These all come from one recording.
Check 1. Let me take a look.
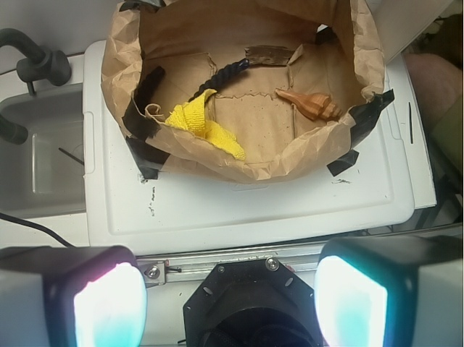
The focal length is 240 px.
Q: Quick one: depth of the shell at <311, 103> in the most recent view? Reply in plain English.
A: That's 0.281m.
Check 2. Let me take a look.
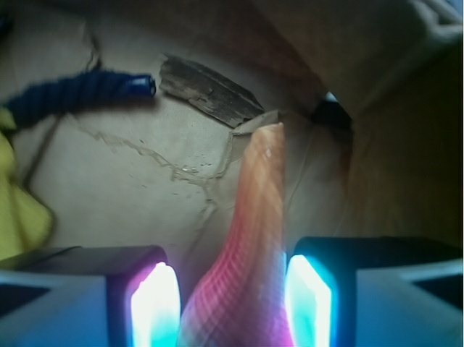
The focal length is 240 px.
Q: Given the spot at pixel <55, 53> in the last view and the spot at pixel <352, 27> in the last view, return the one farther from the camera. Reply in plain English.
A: The more distant is the spot at pixel <55, 53> in the last view.
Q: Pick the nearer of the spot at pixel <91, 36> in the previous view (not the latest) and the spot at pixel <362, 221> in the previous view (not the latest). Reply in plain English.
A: That would be the spot at pixel <362, 221> in the previous view (not the latest).
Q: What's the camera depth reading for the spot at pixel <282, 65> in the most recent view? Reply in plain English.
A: Close to 0.144m.
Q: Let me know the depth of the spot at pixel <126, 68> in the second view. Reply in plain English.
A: About 0.141m from the camera.
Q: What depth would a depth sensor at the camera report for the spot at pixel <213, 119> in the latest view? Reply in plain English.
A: About 0.151m.
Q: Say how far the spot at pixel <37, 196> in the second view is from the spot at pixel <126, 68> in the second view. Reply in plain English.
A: Somewhere around 0.092m.
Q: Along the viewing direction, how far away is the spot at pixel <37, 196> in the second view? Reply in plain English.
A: Its depth is about 0.135m.
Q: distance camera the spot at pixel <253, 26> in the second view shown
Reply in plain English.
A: It's 0.133m away.
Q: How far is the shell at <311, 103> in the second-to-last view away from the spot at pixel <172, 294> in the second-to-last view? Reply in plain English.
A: Straight line: 0.284m.
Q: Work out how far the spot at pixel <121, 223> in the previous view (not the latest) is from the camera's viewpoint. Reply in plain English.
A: The camera is 0.293m from the spot at pixel <121, 223> in the previous view (not the latest).
